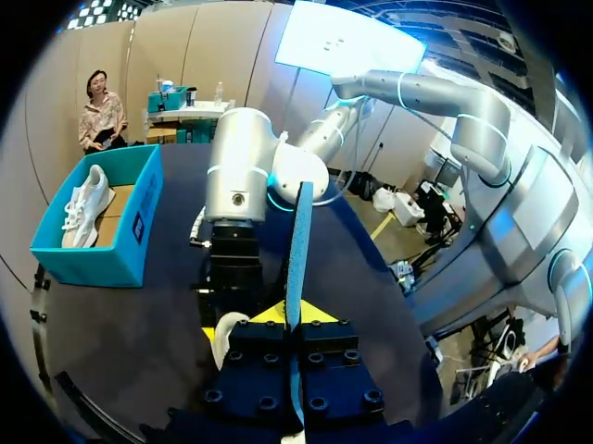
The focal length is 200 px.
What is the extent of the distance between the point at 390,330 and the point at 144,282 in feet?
1.90

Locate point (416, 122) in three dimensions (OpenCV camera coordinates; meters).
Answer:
(1.563, -1.338, 1.891)

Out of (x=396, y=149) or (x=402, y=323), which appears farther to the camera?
(x=396, y=149)

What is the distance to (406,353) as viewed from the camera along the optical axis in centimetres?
35.2

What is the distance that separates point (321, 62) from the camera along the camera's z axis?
107.3 centimetres

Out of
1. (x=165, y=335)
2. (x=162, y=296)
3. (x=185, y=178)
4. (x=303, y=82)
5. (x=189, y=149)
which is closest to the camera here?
(x=165, y=335)

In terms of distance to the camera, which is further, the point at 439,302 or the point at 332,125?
the point at 439,302

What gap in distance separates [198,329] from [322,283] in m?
0.29

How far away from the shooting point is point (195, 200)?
51.4 centimetres

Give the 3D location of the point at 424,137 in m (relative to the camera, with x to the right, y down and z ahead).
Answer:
(1.775, -1.220, 2.031)

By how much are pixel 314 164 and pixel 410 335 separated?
48.5 cm

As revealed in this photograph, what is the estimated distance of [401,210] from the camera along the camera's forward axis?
7.070 ft

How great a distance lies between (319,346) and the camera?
2.91 inches

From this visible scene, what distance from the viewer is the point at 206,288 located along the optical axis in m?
0.27

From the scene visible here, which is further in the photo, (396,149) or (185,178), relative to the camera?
(396,149)

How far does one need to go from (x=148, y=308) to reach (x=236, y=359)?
1.172 feet

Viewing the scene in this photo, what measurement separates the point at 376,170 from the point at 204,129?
85.68 inches

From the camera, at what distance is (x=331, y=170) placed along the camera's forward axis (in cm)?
242.0

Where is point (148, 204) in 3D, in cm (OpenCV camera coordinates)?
(-35.9, -5.4, 38.3)

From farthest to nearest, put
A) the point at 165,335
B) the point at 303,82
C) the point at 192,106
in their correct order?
the point at 303,82 > the point at 192,106 > the point at 165,335

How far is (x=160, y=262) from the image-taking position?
358 mm

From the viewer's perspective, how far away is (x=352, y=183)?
2.33 metres

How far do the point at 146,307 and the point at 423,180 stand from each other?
2815 mm
